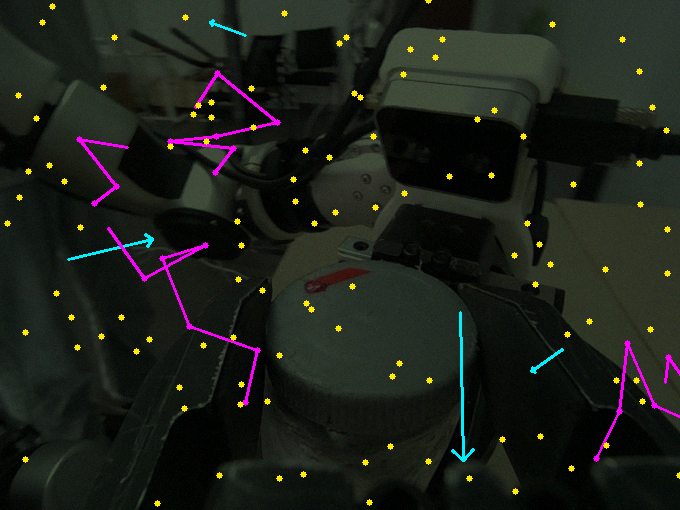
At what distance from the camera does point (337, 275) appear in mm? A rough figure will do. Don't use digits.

one hundred two millimetres

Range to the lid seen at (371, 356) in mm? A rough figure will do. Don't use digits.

eighty millimetres

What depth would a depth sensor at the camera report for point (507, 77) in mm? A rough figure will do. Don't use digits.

one hundred seven millimetres

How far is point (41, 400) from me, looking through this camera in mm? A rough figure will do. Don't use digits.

eight hundred sixty-one millimetres

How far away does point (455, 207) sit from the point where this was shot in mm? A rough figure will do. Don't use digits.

one hundred fifty millimetres

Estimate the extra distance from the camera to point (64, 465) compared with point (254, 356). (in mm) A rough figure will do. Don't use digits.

two hundred seventy-five millimetres

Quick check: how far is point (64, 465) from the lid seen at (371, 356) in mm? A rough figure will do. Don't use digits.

three hundred ninety-six millimetres

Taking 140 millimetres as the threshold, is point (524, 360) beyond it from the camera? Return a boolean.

false

